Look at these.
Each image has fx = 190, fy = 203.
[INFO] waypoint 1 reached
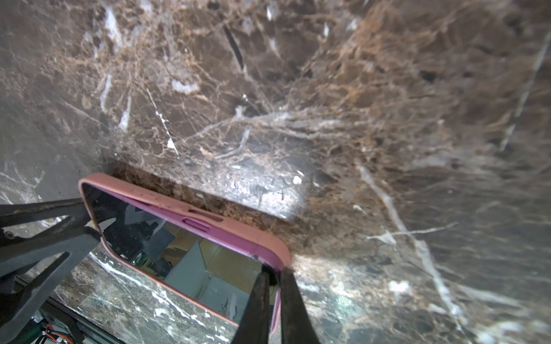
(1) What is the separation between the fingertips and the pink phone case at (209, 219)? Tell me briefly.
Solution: My estimate: 0.046 metres.
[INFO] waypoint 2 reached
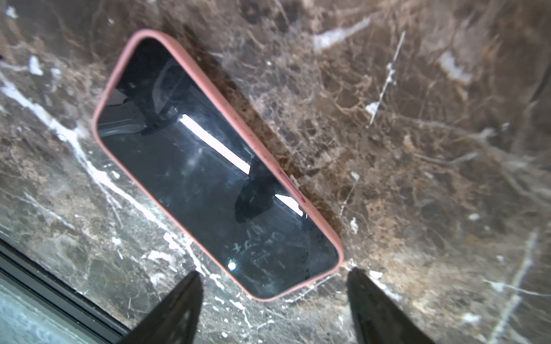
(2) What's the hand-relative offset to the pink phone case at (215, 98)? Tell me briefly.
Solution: 0.027 metres left, 0.075 metres up and 0.033 metres forward.
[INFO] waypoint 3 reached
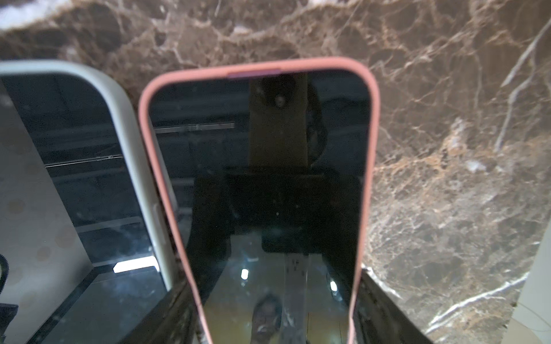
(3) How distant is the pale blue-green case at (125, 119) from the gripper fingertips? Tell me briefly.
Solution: About 0.087 metres from the pale blue-green case at (125, 119).
